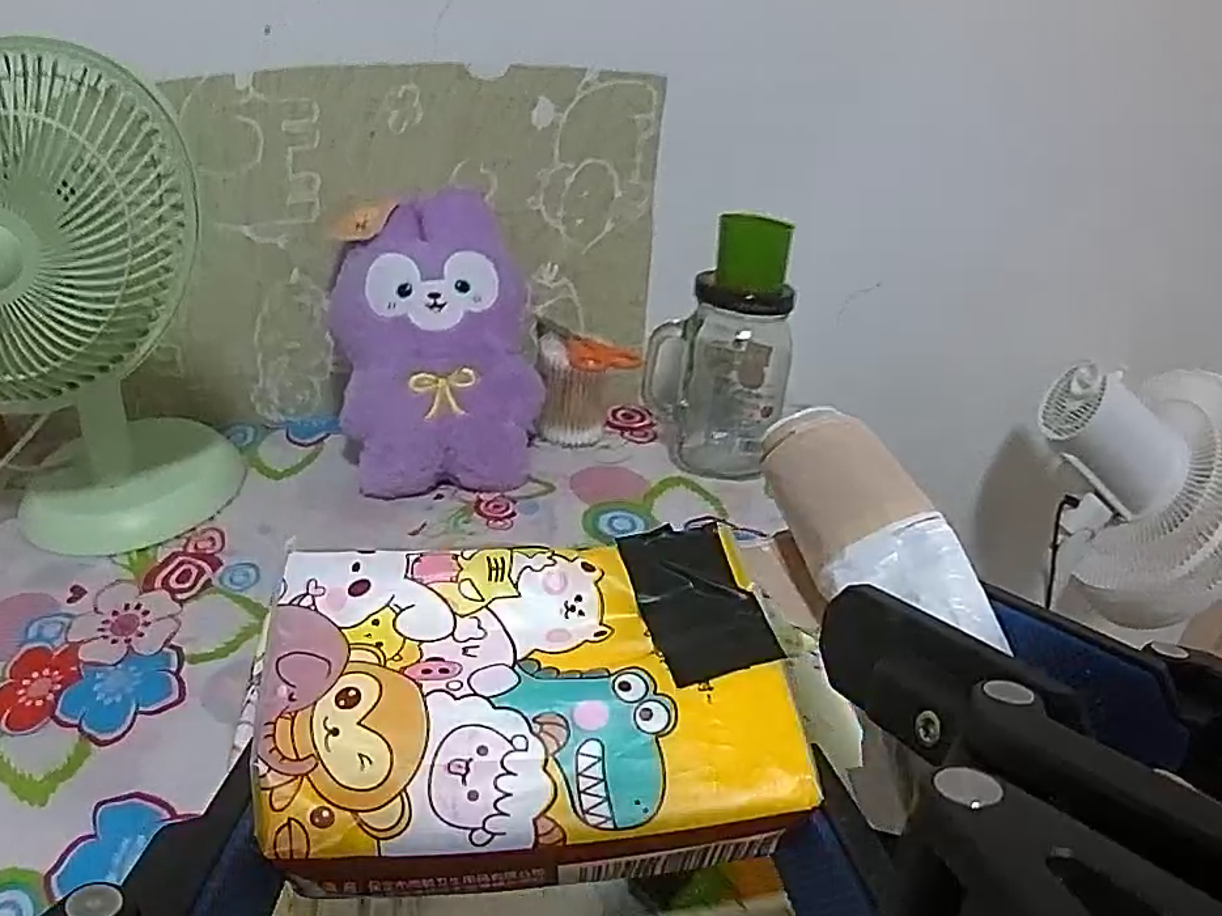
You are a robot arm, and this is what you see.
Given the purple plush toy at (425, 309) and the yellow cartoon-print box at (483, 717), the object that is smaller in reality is the yellow cartoon-print box.
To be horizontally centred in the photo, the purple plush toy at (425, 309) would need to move right.
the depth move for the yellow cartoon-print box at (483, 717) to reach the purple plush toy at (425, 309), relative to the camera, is farther
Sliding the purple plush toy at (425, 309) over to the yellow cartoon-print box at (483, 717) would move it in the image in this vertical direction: down.
